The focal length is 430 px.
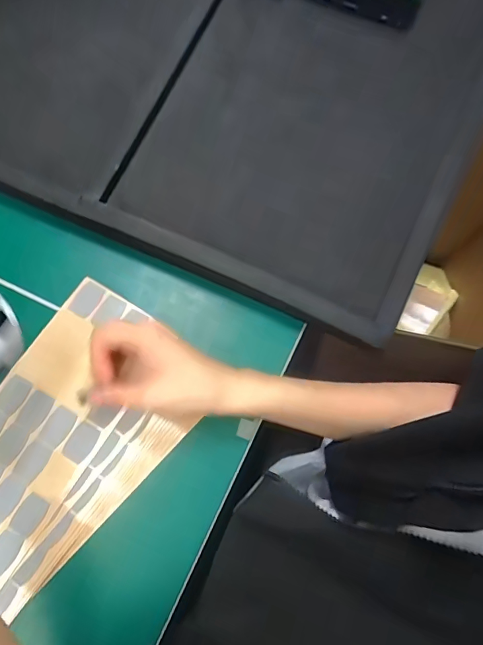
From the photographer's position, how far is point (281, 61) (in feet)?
1.476

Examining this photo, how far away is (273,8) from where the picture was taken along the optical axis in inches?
18.28

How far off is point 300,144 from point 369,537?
0.327 m

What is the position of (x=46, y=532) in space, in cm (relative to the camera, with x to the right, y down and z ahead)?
(-15.1, 16.3, 30.1)

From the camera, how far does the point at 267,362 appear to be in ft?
1.325

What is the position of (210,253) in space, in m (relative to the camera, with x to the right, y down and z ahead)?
(-0.029, -0.053, 0.365)

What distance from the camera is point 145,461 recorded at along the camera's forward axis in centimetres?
33.0

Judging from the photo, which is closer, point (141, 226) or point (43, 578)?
point (43, 578)

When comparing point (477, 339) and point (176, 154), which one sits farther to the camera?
point (477, 339)

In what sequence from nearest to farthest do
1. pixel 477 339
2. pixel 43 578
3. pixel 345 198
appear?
pixel 43 578 < pixel 345 198 < pixel 477 339

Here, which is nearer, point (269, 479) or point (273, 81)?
point (269, 479)

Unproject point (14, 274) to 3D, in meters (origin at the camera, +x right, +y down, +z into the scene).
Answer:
(-0.206, -0.041, 0.372)

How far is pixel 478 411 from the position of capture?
0.254 m

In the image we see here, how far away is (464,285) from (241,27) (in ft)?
2.440

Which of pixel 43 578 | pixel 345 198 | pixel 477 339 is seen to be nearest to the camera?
pixel 43 578

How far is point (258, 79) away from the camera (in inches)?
17.29

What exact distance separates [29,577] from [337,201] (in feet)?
1.305

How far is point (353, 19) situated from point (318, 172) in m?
0.164

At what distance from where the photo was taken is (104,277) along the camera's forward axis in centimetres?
38.7

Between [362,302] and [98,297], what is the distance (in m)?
0.218

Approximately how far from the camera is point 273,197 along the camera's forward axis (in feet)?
1.358

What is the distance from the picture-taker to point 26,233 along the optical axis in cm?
38.6

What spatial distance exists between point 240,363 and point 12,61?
0.367 metres
